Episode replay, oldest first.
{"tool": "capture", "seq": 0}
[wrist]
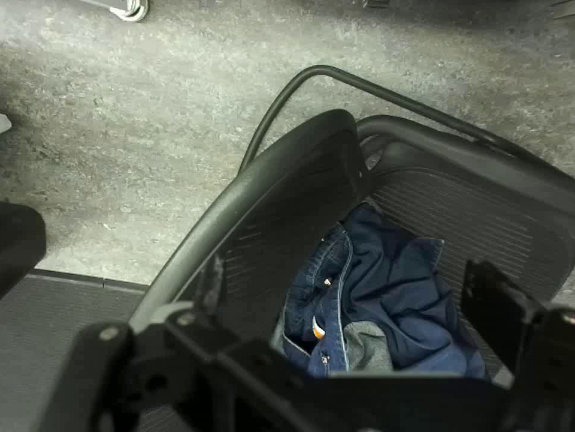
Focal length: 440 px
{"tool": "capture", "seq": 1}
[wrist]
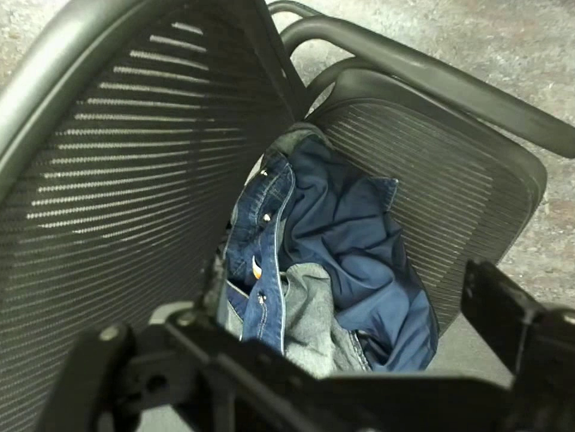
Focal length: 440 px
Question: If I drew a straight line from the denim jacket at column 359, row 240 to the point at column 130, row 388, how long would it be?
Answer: 52.6 centimetres

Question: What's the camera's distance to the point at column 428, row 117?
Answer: 68.5 centimetres

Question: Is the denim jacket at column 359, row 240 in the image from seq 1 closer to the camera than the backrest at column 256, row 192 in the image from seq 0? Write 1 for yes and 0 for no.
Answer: 0

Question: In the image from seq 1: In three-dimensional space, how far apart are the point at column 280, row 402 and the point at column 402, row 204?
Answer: 69.8 centimetres

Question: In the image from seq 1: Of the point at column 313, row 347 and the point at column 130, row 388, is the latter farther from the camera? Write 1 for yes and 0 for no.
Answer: 0

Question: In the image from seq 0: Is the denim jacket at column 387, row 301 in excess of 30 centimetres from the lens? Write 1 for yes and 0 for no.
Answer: 1

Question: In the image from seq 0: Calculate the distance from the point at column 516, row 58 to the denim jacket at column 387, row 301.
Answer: 80.1 centimetres

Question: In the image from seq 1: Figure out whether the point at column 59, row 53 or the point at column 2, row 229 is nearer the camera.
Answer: the point at column 59, row 53

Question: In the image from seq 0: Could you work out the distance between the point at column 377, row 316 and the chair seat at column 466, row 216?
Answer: 26.1 centimetres

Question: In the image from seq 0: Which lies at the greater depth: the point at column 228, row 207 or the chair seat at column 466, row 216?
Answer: the chair seat at column 466, row 216

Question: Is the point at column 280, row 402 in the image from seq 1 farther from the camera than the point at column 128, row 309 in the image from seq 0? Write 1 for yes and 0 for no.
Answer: 0

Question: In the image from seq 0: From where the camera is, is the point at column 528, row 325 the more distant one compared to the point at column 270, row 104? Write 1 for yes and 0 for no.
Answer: 0

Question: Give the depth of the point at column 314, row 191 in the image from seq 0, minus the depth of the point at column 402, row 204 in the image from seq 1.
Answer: -39.0 centimetres

